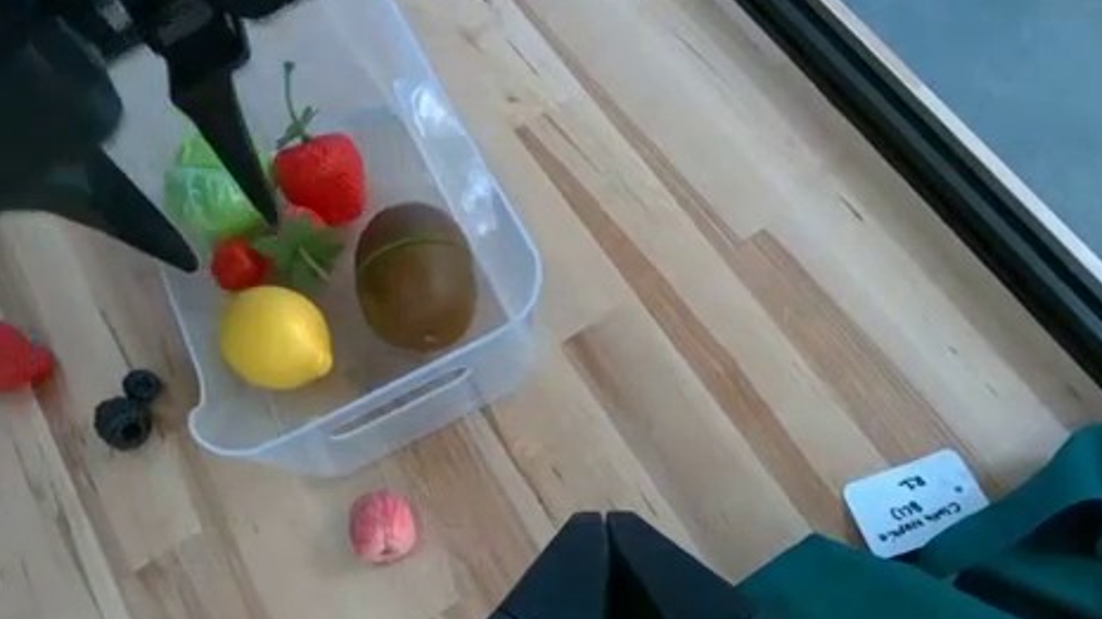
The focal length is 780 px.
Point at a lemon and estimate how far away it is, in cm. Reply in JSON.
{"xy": [273, 328], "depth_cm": 33.5}
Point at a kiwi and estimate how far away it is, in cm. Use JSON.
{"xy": [415, 266], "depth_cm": 33.3}
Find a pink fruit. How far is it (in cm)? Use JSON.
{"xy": [385, 530], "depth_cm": 32.7}
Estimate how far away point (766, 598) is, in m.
0.307
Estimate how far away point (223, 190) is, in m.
0.356
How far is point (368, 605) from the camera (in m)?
0.331
